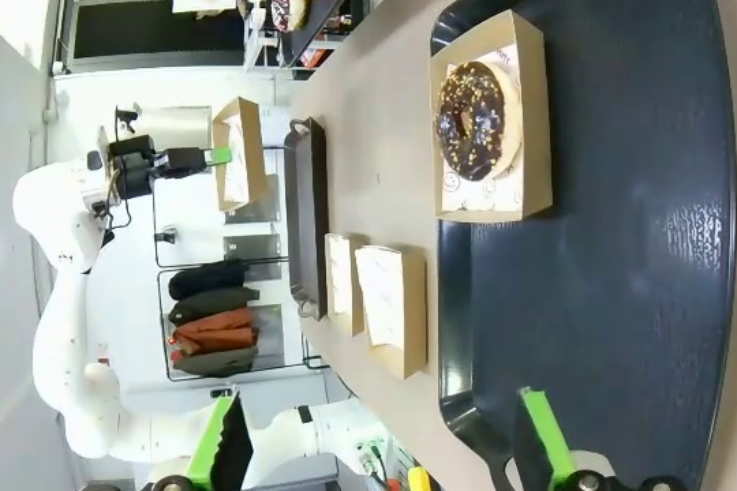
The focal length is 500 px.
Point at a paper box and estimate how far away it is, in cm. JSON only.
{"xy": [404, 293], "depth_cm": 52.9}
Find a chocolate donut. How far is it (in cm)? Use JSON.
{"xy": [474, 120], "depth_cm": 35.0}
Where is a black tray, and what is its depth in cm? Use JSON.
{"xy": [593, 303], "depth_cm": 29.9}
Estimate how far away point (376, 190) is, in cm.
66.4
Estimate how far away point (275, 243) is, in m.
4.612
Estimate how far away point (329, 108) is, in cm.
85.1
